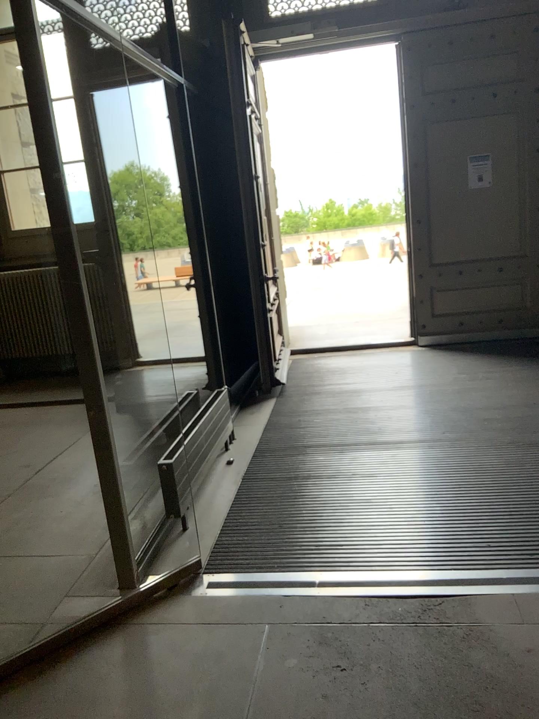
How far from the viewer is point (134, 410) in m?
4.76

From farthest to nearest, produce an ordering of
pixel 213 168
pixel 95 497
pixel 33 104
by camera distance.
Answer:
1. pixel 213 168
2. pixel 95 497
3. pixel 33 104

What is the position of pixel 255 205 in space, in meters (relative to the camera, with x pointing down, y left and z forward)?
(-1.20, 0.12, 4.73)

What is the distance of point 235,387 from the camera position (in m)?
4.81

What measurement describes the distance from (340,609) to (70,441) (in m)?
2.74

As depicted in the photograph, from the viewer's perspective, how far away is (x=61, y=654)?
2.16m

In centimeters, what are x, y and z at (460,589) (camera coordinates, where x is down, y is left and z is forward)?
(88, -72, 227)

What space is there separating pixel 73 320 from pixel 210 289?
1.92 metres

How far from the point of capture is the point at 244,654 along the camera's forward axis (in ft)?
6.73

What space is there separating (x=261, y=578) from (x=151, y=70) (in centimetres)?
259

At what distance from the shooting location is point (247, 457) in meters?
3.77

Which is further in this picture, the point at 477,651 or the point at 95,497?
the point at 95,497

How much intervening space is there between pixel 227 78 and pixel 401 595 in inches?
146

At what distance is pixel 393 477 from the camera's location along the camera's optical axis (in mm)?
3248

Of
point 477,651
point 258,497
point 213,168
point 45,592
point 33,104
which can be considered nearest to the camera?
point 477,651

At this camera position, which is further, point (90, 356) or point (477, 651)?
point (90, 356)

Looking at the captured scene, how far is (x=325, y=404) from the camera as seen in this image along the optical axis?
459cm

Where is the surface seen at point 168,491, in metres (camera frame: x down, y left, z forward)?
(0.68, 0.52, 3.06)

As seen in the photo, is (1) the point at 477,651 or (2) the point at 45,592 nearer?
(1) the point at 477,651

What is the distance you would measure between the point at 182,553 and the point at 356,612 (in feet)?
2.93

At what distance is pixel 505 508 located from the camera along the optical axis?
281 cm

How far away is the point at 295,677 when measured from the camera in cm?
193

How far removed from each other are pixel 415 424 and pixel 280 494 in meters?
1.23
